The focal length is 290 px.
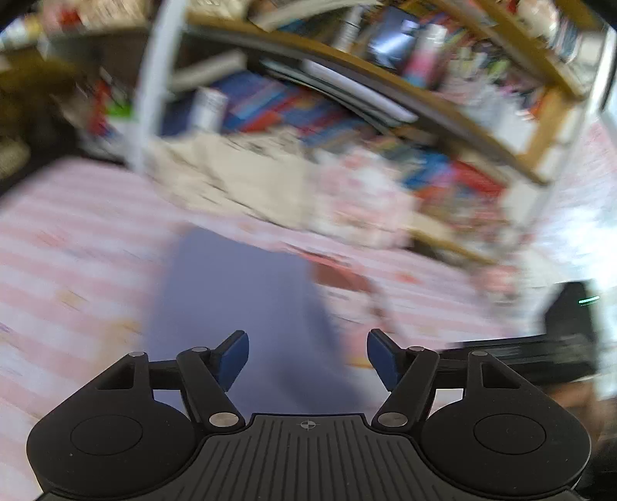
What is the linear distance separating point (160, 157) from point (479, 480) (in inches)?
21.26

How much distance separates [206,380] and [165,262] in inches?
11.23

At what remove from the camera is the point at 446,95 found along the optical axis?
1.517 ft

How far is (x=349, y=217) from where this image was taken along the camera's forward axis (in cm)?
50.6

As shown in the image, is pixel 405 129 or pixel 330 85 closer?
pixel 330 85

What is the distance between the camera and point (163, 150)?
425 mm

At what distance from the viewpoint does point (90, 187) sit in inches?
15.24

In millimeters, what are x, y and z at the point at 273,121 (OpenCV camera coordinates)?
(-72, -291, 524)

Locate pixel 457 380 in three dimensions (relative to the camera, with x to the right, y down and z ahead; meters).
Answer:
(0.050, 0.038, 0.082)

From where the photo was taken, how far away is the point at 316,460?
48 mm

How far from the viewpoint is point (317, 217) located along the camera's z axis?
0.509m

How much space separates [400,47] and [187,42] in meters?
0.422

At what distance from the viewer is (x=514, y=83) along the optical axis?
1.344 ft

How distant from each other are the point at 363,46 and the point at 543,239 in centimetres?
117.6

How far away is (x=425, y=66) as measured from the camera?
43.2cm

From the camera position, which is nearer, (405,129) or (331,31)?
(331,31)

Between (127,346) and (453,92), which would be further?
(453,92)
